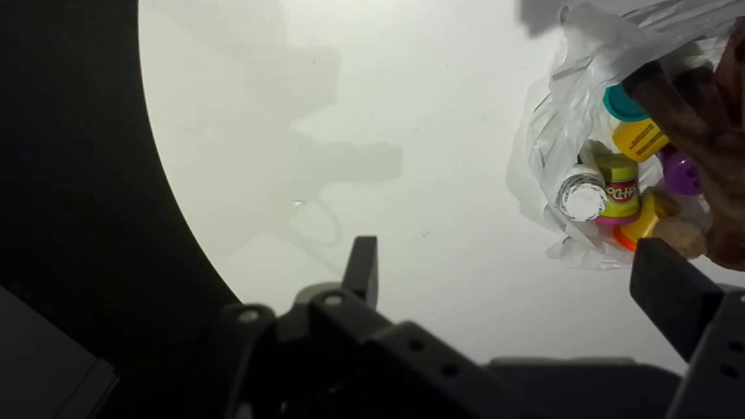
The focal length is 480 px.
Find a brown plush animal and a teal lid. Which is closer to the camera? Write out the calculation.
Brown plush animal: at (740, 151), depth: about 34.0 cm
Teal lid: at (621, 106), depth: about 39.0 cm
Compare the depths: 34.0 < 39.0
Closer to the camera: brown plush animal
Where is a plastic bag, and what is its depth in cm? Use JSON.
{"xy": [607, 43], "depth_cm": 36.7}
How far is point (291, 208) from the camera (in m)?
0.560
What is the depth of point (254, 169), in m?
0.533
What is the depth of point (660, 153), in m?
0.429
